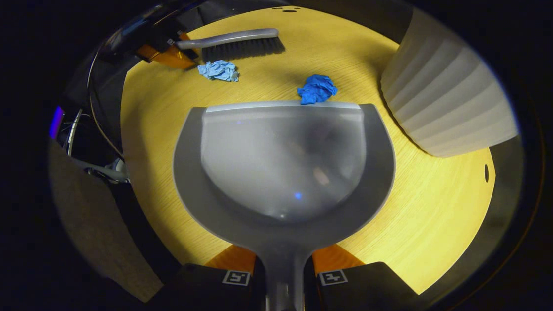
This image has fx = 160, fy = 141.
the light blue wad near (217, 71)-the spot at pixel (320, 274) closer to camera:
The spot at pixel (320, 274)
